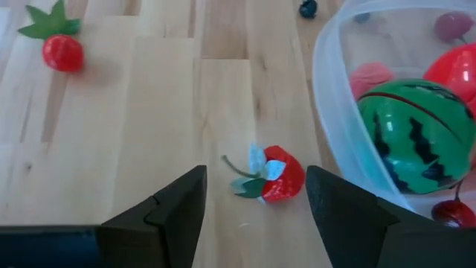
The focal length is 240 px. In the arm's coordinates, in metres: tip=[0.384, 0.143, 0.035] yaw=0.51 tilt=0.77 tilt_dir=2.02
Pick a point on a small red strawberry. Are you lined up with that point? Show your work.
Small red strawberry: pixel (282, 177)
Spot straight below the gripper: (255, 190)
Gap right in the picture ≈ 0.014 m
Gap up in the picture ≈ 0.006 m
Picture right, in the arm's axes = (cos(yaw), sin(yaw)) = (cos(0.51), sin(0.51)) = (0.873, 0.488)
Picture up, in the arm's axes = (-sin(yaw), cos(yaw)) = (-0.488, 0.873)
Move = gap right × picture right + gap up × picture up = 0.014 × (0.873, 0.488) + 0.006 × (-0.488, 0.873) = (0.009, 0.012) m
New position = tip + move = (0.384, 0.143) + (0.009, 0.012) = (0.393, 0.155) m
Length of the move = √(0.009² + 0.012²) = 0.015 m
Lined up (within 0.02 m)? 0.015 < 0.02, so yes
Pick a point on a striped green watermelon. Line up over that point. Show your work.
Striped green watermelon: pixel (416, 141)
Spot straight below the gripper: (255, 190)
Gap right in the picture ≈ 0.071 m
Gap up in the picture ≈ 0.015 m
Picture right, in the arm's axes = (cos(yaw), sin(yaw)) = (cos(0.51), sin(0.51)) = (0.873, 0.488)
Picture up, in the arm's axes = (-sin(yaw), cos(yaw)) = (-0.488, 0.873)
Move = gap right × picture right + gap up × picture up = 0.071 × (0.873, 0.488) + 0.015 × (-0.488, 0.873) = (0.055, 0.048) m
New position = tip + move = (0.384, 0.143) + (0.055, 0.048) = (0.439, 0.191) m
Length of the move = √(0.055² + 0.048²) = 0.073 m
Lined up to begin with (within 0.02 m)? 0.073 ≥ 0.02, so no
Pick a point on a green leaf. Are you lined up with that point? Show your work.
Green leaf: pixel (50, 24)
Spot straight below the gripper: (255, 190)
Gap right in the picture ≈ -0.151 m
Gap up in the picture ≈ 0.123 m
Picture right, in the arm's axes = (cos(yaw), sin(yaw)) = (cos(0.51), sin(0.51)) = (0.873, 0.488)
Picture up, in the arm's axes = (-sin(yaw), cos(yaw)) = (-0.488, 0.873)
Move = gap right × picture right + gap up × picture up = -0.151 × (0.873, 0.488) + 0.123 × (-0.488, 0.873) = (-0.192, 0.034) m
New position = tip + move = (0.384, 0.143) + (-0.192, 0.034) = (0.192, 0.177) m
Length of the move = √((-0.192)² + 0.034²) = 0.195 m
Lined up (within 0.02 m)? 0.195 ≥ 0.02, so no
